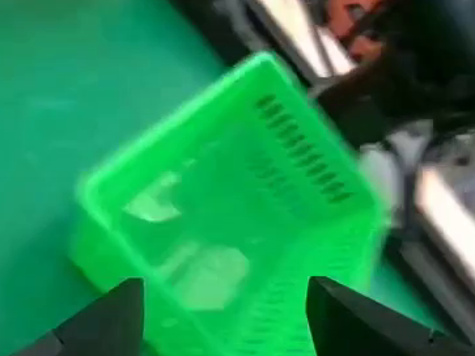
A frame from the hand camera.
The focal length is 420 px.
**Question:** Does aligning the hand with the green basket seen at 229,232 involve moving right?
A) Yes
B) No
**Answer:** A

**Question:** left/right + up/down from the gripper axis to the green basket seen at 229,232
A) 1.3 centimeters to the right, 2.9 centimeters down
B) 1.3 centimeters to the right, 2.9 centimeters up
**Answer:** A

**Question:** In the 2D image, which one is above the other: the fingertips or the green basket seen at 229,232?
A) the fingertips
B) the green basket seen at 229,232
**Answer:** B

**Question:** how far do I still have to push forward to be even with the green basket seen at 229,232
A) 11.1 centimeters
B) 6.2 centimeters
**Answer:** A

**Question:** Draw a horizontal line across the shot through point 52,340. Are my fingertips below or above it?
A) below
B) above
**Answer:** B

